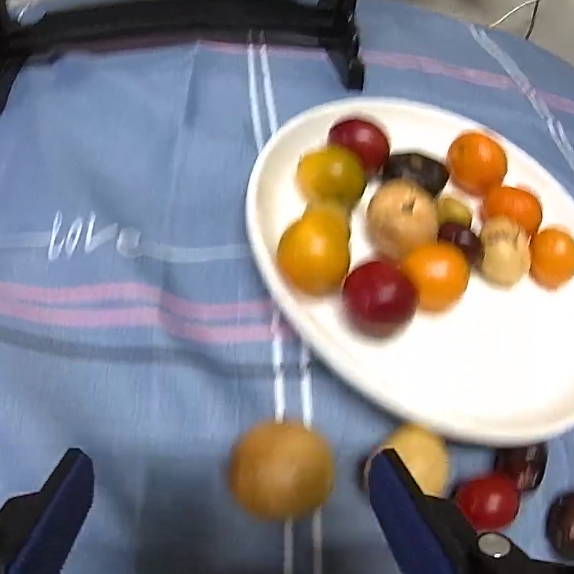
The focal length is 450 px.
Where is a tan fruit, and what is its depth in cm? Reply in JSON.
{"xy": [280, 469], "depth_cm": 17.1}
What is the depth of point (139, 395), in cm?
21.1
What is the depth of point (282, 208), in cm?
25.1
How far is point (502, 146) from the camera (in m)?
0.256
